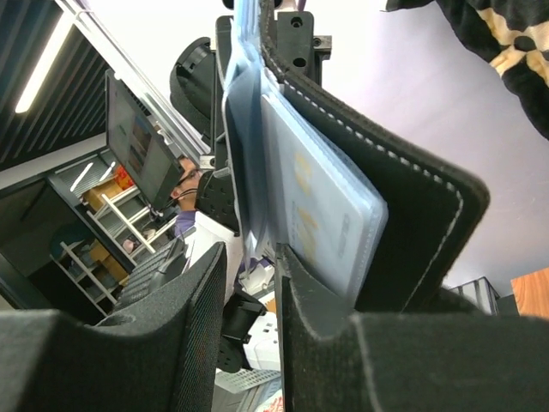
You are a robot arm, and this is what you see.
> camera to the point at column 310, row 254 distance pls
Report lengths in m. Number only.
0.117
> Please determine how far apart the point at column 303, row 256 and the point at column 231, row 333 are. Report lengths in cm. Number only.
39.3
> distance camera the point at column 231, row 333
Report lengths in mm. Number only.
480
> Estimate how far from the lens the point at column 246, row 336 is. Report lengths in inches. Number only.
19.0
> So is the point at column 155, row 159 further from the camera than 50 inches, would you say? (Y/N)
N
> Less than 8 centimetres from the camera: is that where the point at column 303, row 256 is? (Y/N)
N
